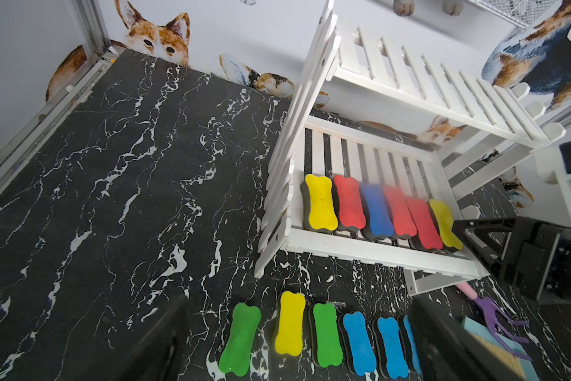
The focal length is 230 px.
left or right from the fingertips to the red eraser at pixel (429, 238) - Right.
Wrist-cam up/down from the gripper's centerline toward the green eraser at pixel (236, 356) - Down.
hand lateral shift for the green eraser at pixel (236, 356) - 8cm to the left.
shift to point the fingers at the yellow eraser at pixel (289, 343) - 2cm to the left, then 24cm down.
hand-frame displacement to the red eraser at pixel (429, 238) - 17cm to the right, then 12cm down, then 18cm forward.
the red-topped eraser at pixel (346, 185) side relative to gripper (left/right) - Right.
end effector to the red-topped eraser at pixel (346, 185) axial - 21cm.
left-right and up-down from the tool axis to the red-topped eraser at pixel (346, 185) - 6cm to the right, then 6cm down.
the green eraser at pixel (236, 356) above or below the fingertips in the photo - Below.
